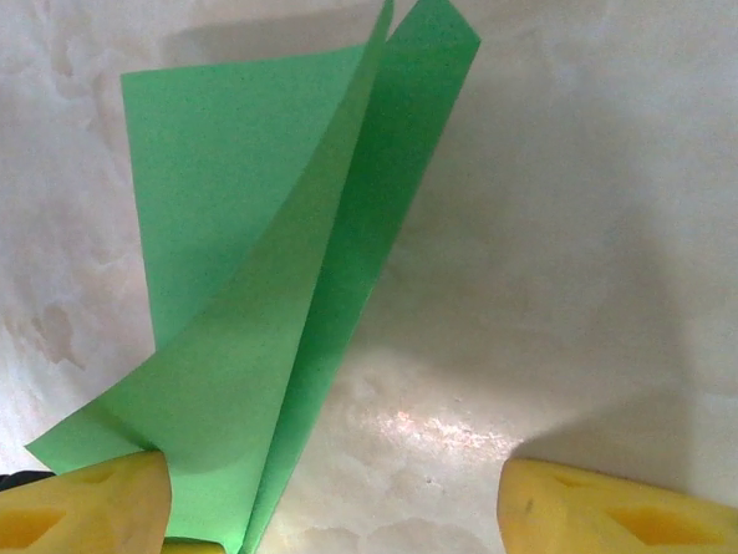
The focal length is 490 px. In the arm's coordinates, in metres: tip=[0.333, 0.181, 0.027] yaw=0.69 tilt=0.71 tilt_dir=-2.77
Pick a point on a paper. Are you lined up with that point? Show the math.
Paper: at (278, 168)
Where the gripper would land, going straight down: (393, 438)
Error right in the image ≈ -0.027 m
Error up in the image ≈ 0.056 m
Image right, in the arm's axes = (cos(yaw), sin(yaw)) = (cos(0.69), sin(0.69)) = (0.771, 0.637)
Image up, in the arm's axes = (-sin(yaw), cos(yaw)) = (-0.637, 0.771)
Move = error right × image right + error up × image up = -0.027 × (0.771, 0.637) + 0.056 × (-0.637, 0.771) = (-0.056, 0.026) m
New position = tip + move = (0.333, 0.181) + (-0.056, 0.026) = (0.277, 0.207) m
Distance to move = √((-0.056)² + 0.026²) = 0.062 m
Lined up (within 0.02 m)? 0.062 ≥ 0.02, so no
